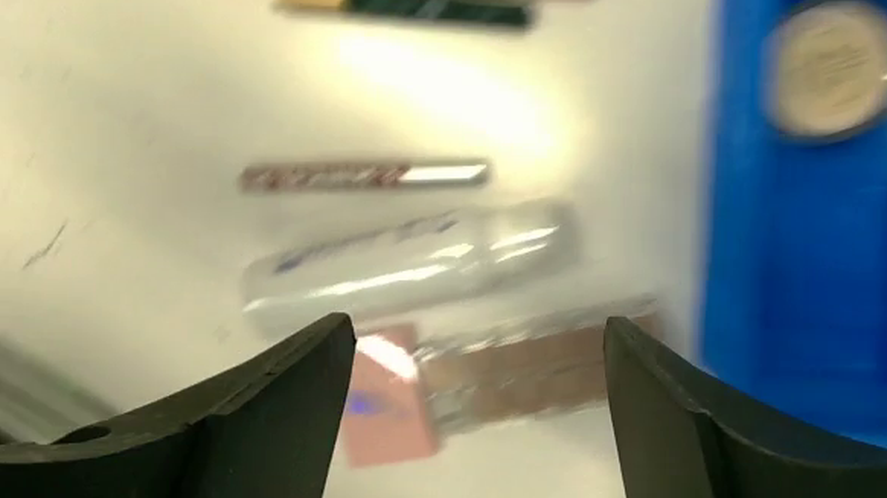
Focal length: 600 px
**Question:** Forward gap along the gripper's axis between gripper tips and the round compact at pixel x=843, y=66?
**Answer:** 13.9 centimetres from the fingertips.

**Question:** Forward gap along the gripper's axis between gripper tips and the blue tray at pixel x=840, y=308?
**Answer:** 8.4 centimetres from the fingertips.

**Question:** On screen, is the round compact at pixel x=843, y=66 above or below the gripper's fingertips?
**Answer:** In the photo, the round compact at pixel x=843, y=66 is above the gripper's fingertips.

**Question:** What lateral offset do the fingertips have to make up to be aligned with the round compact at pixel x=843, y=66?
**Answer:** Something like 14.9 centimetres to the right.

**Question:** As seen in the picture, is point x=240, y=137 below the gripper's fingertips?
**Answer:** No.

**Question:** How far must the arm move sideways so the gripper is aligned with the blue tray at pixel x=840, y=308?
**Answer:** About 17.0 centimetres to the right, I think.

